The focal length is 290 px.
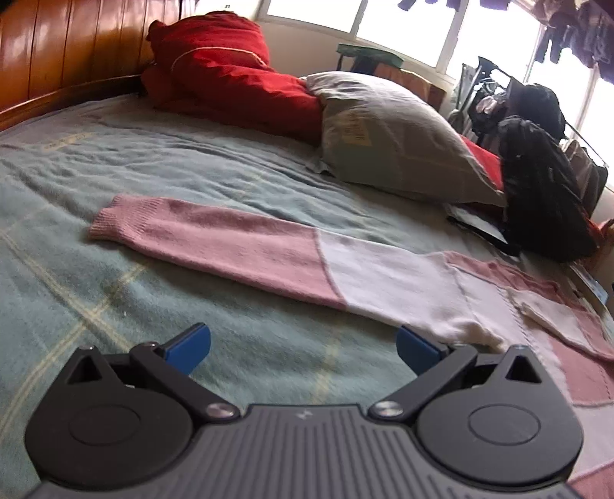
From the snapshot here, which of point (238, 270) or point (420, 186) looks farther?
point (420, 186)

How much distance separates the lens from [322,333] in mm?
208

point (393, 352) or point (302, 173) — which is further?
point (302, 173)

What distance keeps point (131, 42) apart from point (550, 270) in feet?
4.851

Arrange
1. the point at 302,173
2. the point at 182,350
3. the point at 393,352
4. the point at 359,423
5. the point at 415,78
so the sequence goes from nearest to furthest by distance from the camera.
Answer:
the point at 359,423 → the point at 182,350 → the point at 393,352 → the point at 302,173 → the point at 415,78

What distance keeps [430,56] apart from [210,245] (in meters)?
2.553

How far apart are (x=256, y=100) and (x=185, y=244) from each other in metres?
0.513

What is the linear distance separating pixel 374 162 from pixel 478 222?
1.009 feet

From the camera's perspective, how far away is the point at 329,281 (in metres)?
0.251

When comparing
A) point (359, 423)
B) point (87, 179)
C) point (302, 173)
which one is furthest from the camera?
point (302, 173)

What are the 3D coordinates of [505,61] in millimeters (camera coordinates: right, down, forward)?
(1785, -1750, 1595)

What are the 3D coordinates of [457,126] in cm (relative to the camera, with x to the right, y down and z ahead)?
(107.1, -92.8, 164.2)

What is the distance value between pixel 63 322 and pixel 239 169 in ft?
1.069

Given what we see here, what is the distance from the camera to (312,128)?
2.072ft

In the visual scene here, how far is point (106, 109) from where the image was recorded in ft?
1.823

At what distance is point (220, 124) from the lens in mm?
617

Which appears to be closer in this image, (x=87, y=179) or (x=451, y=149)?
(x=87, y=179)

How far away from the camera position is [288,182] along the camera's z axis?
42.4 centimetres

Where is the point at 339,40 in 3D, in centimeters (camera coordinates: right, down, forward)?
(28.1, -173.8, 177.8)

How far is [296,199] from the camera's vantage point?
1.257 feet

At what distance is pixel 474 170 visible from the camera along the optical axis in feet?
1.762

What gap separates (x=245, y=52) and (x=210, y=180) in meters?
0.616

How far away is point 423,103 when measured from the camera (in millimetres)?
665
